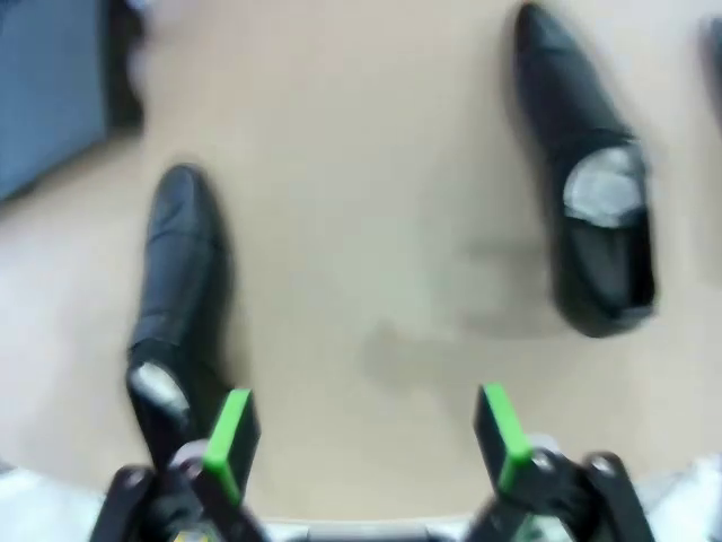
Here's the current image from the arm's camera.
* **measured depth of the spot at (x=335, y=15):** 33.0 centimetres.
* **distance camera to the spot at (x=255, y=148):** 34.7 centimetres.
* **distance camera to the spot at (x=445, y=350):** 31.8 centimetres.
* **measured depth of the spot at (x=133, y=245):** 37.6 centimetres.
